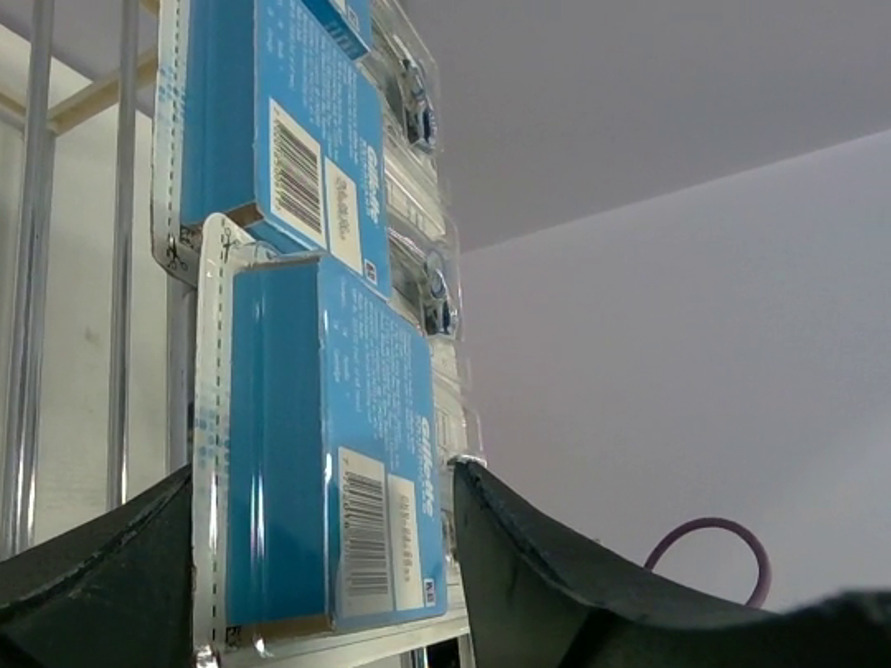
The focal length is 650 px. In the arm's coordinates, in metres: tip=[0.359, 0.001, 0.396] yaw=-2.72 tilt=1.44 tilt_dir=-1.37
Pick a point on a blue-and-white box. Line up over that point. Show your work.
Blue-and-white box: at (353, 18)
Spot straight below the gripper: (337, 471)
Error right in the picture ~ 0.001 m
Error up in the picture ~ 0.158 m
Picture right, in the arm's axes = (cos(yaw), sin(yaw)) = (cos(-2.72), sin(-2.72)) = (-0.912, -0.409)
Picture up, in the arm's axes = (-sin(yaw), cos(yaw)) = (0.409, -0.912)
Move = error right * picture right + error up * picture up = 0.001 * (-0.912, -0.409) + 0.158 * (0.409, -0.912) = (0.064, -0.145) m
Target = tip + move = (0.359, 0.001) + (0.064, -0.145) = (0.423, -0.144) m
Length of the move = sqrt(0.064**2 + (-0.145)**2) = 0.158 m
Lined up already (within 0.02 m)? 0.158 >= 0.02, so no
